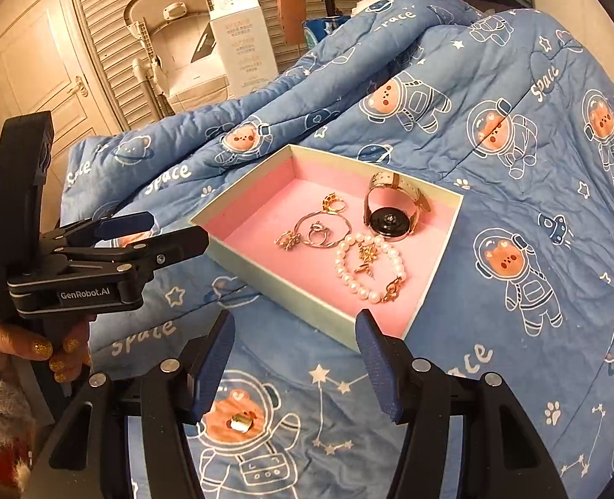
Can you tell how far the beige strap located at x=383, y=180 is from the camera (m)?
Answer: around 0.204 m
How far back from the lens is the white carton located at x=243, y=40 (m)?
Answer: around 0.417 m
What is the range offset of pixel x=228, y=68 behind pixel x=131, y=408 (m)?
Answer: around 0.406 m
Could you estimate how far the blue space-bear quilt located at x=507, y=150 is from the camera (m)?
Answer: around 0.230 m
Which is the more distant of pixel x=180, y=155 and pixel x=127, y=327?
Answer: pixel x=180, y=155
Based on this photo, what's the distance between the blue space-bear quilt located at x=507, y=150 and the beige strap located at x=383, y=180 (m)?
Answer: around 0.193 m
